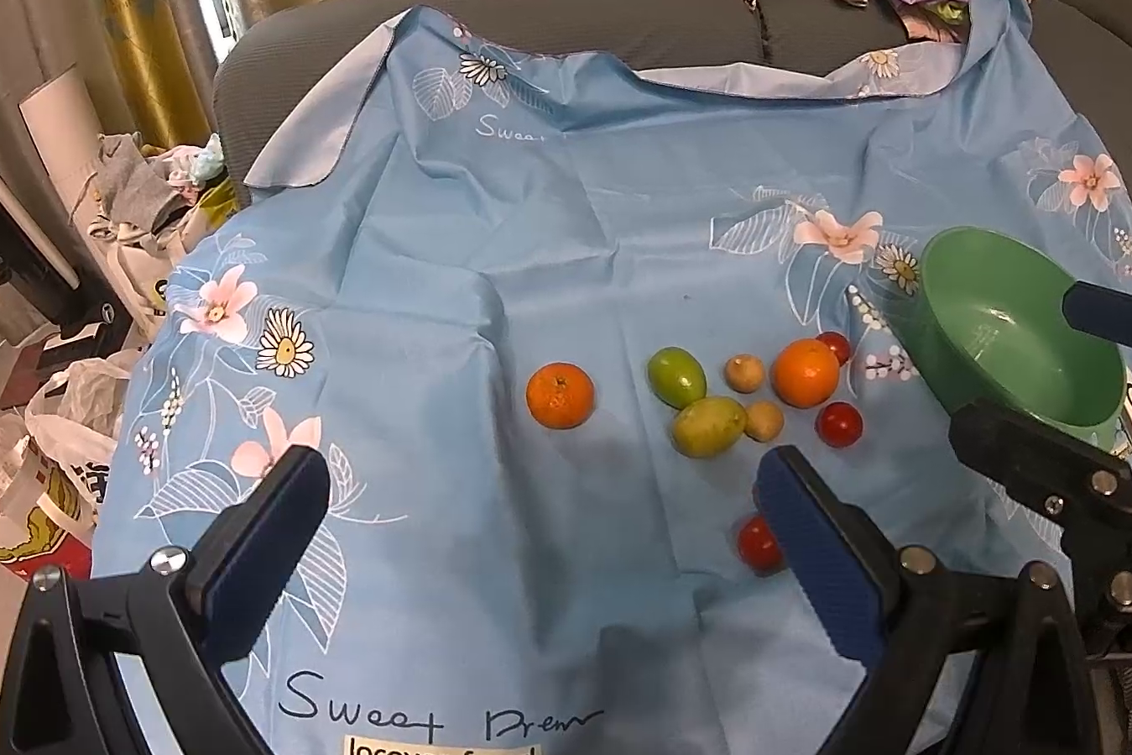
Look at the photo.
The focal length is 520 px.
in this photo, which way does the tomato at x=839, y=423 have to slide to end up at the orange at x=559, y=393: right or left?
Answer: Left
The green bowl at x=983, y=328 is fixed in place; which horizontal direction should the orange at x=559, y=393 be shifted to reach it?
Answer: Right
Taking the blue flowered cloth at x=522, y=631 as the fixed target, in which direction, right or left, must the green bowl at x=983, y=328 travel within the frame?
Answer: Left
